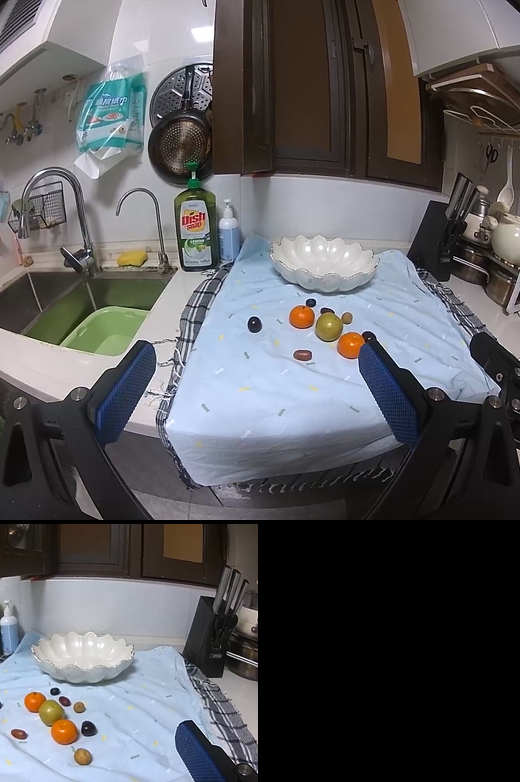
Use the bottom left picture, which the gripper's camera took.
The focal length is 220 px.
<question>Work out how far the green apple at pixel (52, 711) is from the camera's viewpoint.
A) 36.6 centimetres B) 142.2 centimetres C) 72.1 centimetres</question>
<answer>A</answer>
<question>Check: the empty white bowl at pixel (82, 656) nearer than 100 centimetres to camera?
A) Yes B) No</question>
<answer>A</answer>
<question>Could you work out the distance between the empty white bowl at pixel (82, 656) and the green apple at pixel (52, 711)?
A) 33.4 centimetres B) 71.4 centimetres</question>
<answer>A</answer>
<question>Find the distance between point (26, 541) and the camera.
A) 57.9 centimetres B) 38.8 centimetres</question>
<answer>A</answer>
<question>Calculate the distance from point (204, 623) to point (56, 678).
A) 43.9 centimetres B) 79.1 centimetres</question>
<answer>A</answer>
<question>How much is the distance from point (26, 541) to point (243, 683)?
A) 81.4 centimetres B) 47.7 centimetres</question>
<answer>A</answer>
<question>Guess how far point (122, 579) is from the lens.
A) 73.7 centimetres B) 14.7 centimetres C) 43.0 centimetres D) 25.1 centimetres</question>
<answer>A</answer>
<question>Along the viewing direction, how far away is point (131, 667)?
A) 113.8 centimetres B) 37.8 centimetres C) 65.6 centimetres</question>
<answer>C</answer>
